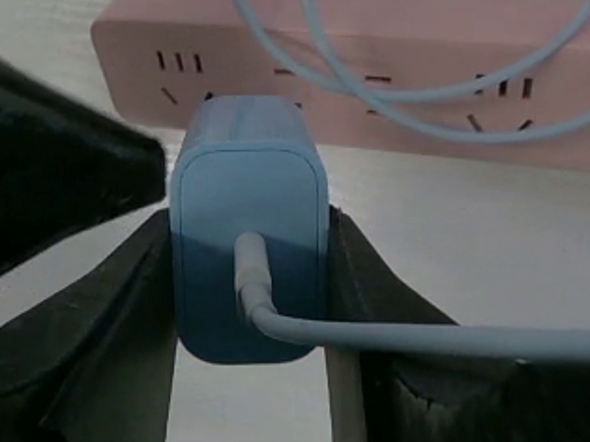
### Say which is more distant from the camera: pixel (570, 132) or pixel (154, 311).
Farther: pixel (570, 132)

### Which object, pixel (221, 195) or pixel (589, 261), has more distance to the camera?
Pixel (589, 261) is the farther one.

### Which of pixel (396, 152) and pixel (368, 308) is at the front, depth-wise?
Pixel (368, 308) is closest.

